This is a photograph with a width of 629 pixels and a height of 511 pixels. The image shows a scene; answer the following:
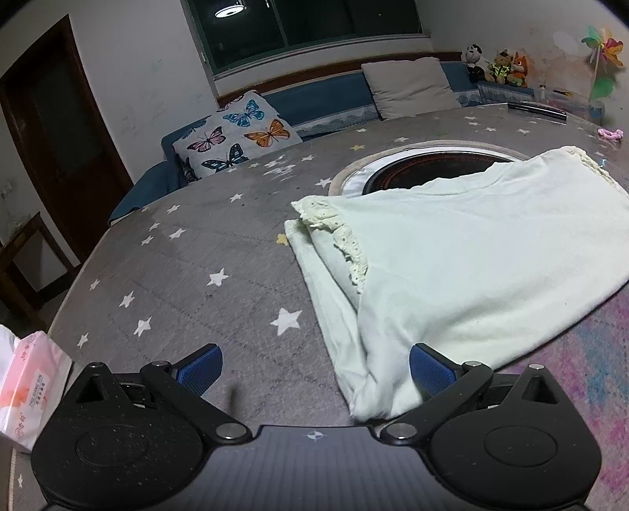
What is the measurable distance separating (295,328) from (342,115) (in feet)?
6.079

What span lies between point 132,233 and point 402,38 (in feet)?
9.302

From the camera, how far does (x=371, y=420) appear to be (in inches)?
5.45

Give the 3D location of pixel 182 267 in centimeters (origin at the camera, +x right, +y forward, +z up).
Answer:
(-15.1, 30.5, 0.8)

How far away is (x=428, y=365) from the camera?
12.0 cm

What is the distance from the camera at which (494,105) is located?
1.817ft

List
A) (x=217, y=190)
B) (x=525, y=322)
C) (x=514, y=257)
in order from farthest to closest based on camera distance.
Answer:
(x=217, y=190) → (x=514, y=257) → (x=525, y=322)

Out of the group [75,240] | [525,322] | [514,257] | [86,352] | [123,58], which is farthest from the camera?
[75,240]

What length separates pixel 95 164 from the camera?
1.631 meters

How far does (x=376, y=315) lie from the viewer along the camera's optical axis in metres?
0.159

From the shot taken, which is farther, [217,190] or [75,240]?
[75,240]

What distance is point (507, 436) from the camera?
4.5 centimetres

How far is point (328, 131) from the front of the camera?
172.8cm

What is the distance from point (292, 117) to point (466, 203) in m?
1.712

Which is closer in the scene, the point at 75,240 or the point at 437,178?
the point at 437,178

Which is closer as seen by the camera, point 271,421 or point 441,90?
point 271,421

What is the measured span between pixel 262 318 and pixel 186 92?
198.1 cm

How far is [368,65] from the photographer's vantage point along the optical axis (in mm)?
1501

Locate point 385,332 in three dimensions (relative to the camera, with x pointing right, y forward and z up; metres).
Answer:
(0.037, 0.150, -0.031)

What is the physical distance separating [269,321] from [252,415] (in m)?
0.074

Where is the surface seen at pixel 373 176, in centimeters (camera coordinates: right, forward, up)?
(7.4, 35.9, 12.6)

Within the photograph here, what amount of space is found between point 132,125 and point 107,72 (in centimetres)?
47.9

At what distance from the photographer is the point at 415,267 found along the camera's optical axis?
0.192 meters
